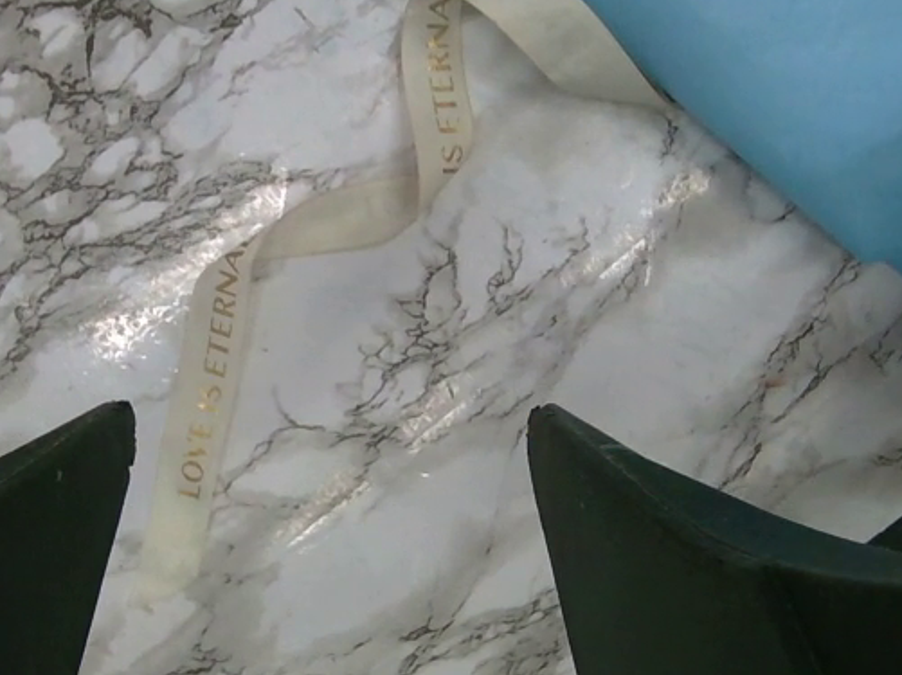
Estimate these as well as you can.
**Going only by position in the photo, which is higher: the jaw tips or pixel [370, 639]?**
In the photo, the jaw tips appear higher than pixel [370, 639].

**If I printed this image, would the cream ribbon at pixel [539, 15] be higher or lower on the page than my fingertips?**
In the image, the cream ribbon at pixel [539, 15] appears higher than the fingertips.

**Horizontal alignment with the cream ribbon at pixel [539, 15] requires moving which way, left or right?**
From what I can see, right.

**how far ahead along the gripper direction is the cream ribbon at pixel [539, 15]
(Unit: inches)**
6.3 inches.

